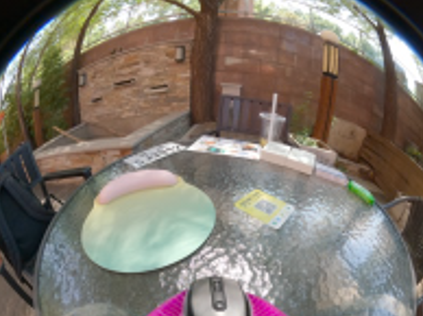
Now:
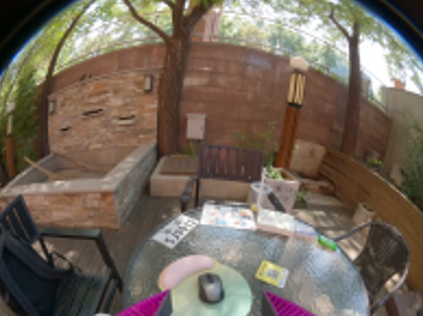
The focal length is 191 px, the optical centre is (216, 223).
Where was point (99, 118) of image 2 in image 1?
[131, 88]
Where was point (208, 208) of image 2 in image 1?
[205, 138]
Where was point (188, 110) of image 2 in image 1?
[223, 79]
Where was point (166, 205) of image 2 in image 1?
hidden
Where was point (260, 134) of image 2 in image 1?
[299, 108]
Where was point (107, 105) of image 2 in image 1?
[139, 75]
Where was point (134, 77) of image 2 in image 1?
[164, 48]
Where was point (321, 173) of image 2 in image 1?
[361, 156]
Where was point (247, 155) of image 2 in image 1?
hidden
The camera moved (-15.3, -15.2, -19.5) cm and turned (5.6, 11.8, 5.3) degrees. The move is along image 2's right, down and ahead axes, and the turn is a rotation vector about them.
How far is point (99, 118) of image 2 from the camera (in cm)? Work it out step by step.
Match in image 1: (131, 88)
Lens distortion: too large to triangulate
Estimated depth ≈ 257.1 cm
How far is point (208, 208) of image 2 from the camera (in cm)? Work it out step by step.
Match in image 1: (205, 138)
Lens distortion: too large to triangulate
Estimated depth ≈ 80.1 cm
